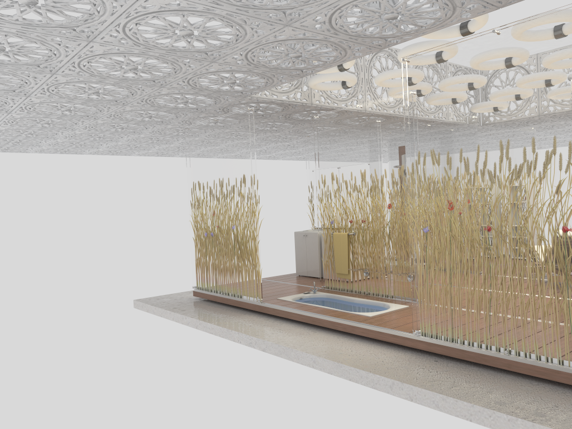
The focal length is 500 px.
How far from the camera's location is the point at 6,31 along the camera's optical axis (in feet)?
13.1

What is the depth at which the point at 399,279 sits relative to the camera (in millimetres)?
6315

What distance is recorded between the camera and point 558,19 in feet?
11.6

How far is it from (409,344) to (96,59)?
410 cm

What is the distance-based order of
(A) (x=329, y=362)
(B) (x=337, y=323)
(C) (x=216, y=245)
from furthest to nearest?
(C) (x=216, y=245), (B) (x=337, y=323), (A) (x=329, y=362)

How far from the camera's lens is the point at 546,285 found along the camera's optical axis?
12.1ft

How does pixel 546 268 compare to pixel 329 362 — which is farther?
pixel 329 362

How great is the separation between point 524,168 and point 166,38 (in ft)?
10.3

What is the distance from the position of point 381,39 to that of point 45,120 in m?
5.69

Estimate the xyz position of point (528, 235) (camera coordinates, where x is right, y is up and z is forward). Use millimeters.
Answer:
(1853, -160, 3782)

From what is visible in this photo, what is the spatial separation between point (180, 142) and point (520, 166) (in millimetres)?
8422

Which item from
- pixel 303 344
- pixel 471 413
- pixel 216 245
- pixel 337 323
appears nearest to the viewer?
pixel 471 413

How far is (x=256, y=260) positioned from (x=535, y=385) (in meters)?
3.72

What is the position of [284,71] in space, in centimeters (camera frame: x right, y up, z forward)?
(-2, 161, 560)

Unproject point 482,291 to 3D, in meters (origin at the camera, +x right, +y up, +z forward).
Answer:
(1.63, -0.64, 4.10)

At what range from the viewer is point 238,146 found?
267 inches

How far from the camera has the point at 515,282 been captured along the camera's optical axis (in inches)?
153

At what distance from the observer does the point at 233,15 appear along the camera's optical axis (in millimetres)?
3928

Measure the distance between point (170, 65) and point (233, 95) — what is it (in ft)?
5.26

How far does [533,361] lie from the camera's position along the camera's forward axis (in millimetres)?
3815

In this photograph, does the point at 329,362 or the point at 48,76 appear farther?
the point at 48,76

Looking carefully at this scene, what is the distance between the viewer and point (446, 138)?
14.1 ft
